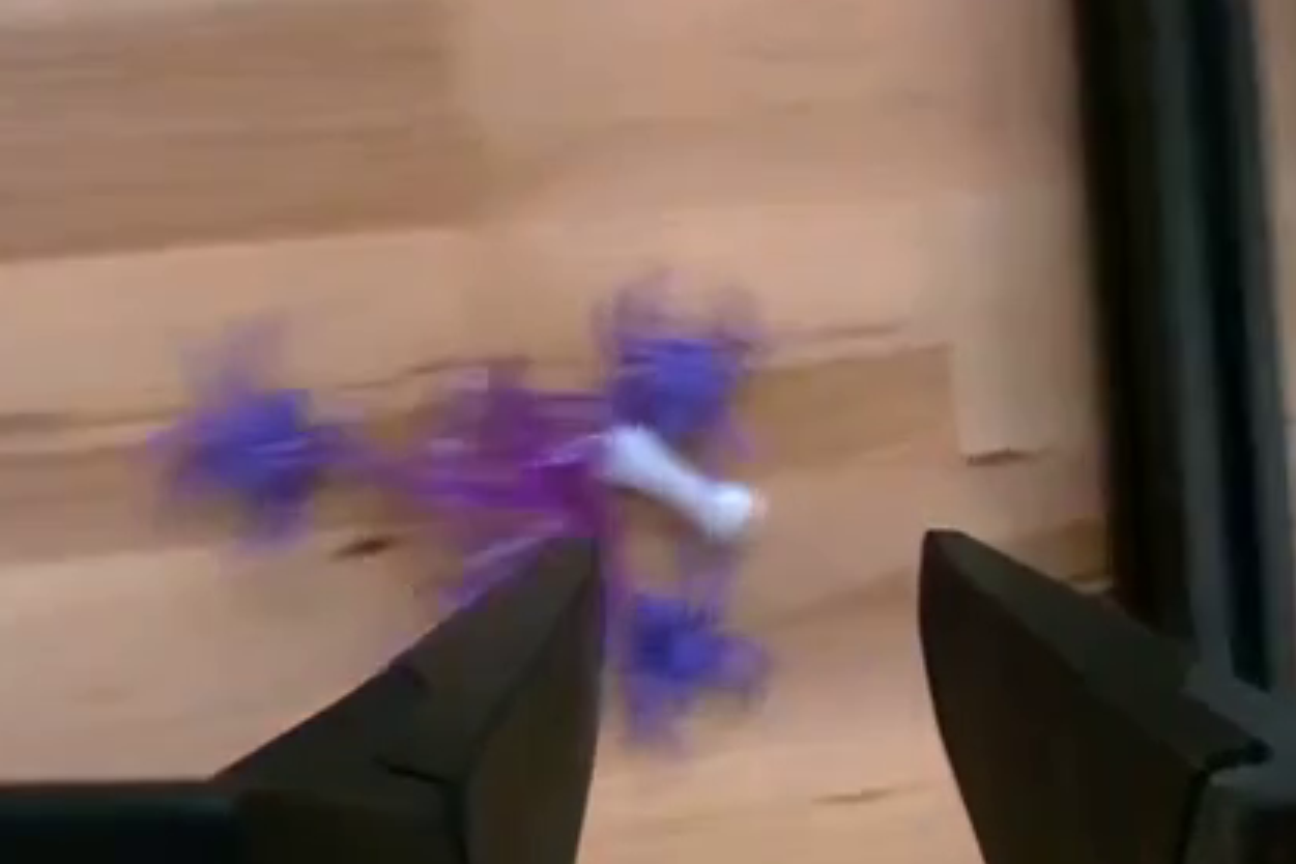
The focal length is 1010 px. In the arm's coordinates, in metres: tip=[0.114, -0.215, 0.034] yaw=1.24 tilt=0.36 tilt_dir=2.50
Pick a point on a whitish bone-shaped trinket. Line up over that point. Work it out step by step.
Whitish bone-shaped trinket: at (682, 486)
Where the gripper would land: (712, 511)
Offset right in the image ≈ -0.004 m
Offset up in the image ≈ 0.004 m
Image right, in the arm's axes = (cos(yaw), sin(yaw)) = (cos(1.24), sin(1.24)) = (0.325, 0.946)
Image up, in the arm's axes = (-sin(yaw), cos(yaw)) = (-0.946, 0.325)
Move = offset right · image right + offset up · image up = -0.004 · (0.325, 0.946) + 0.004 · (-0.946, 0.325) = (-0.005, -0.002) m
New position = tip + move = (0.114, -0.215) + (-0.005, -0.002) = (0.109, -0.217) m
Distance to move = √((-0.005)² + (-0.002)²) = 0.005 m
Lined up already (within 0.02 m)? 0.005 < 0.02, so yes
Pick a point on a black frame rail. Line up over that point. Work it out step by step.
Black frame rail: at (1173, 212)
Where the gripper would land: (712, 511)
Offset right in the image ≈ 0.071 m
Offset up in the image ≈ 0.046 m
Image right, in the arm's axes = (cos(yaw), sin(yaw)) = (cos(1.24), sin(1.24)) = (0.325, 0.946)
Image up, in the arm's axes = (-sin(yaw), cos(yaw)) = (-0.946, 0.325)
Move = offset right · image right + offset up · image up = 0.071 · (0.325, 0.946) + 0.046 · (-0.946, 0.325) = (-0.020, 0.082) m
New position = tip + move = (0.114, -0.215) + (-0.020, 0.082) = (0.094, -0.133) m
Distance to move = √((-0.020)² + 0.082²) = 0.084 m
Lined up already (within 0.02 m)? 0.084 ≥ 0.02, so no
